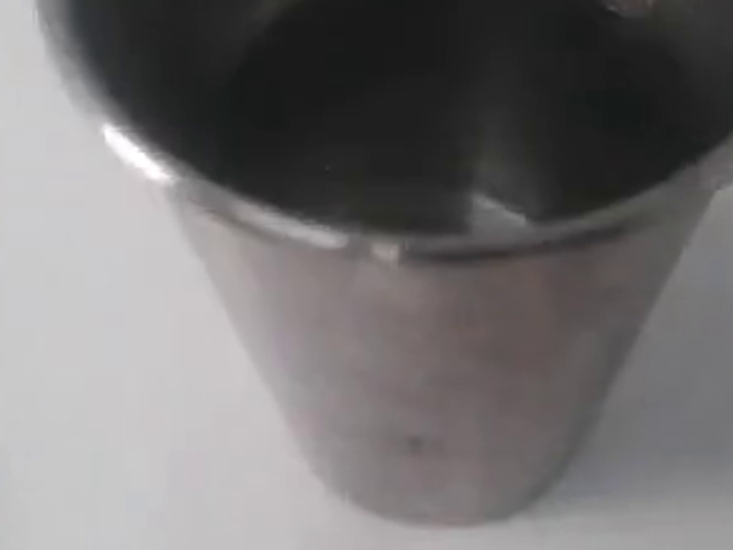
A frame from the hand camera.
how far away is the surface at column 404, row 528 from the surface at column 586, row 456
Approximately 0.036 m
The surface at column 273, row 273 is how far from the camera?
Approximately 0.125 m
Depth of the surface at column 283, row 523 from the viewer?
Approximately 0.229 m
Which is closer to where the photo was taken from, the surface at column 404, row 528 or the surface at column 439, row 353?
The surface at column 439, row 353
